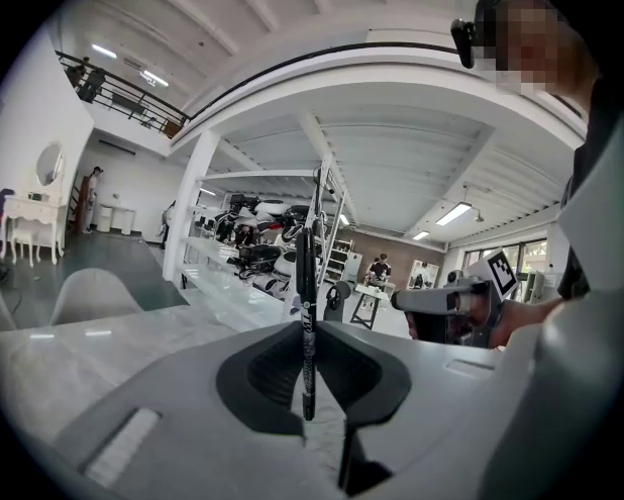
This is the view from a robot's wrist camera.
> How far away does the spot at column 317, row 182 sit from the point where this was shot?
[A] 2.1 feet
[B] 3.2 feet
B
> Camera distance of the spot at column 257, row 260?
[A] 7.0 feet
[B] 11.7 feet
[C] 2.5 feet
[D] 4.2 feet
D
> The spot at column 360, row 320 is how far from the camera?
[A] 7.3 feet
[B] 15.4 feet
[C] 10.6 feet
C
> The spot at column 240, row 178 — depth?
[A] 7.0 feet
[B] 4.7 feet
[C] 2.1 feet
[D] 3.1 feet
B
